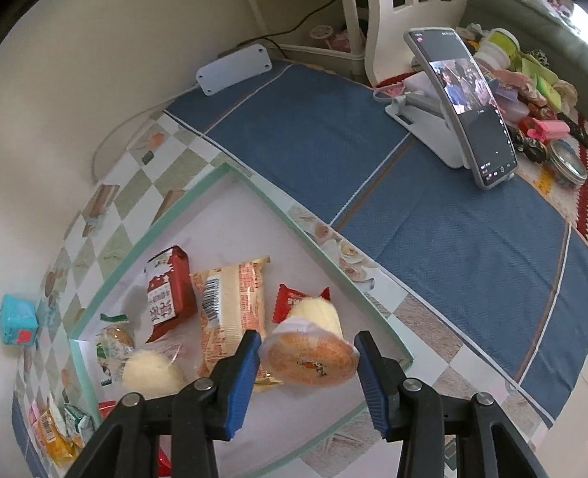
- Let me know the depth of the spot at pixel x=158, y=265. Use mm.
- 205 mm, roughly.
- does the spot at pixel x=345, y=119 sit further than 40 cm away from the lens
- no
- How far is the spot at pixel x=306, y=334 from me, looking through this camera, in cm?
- That's 10.3 cm.
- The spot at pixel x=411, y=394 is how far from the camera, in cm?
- About 6.2 cm from the camera.
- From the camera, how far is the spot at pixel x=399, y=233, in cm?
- Looks like 19.6 cm.
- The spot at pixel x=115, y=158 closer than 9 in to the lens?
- no
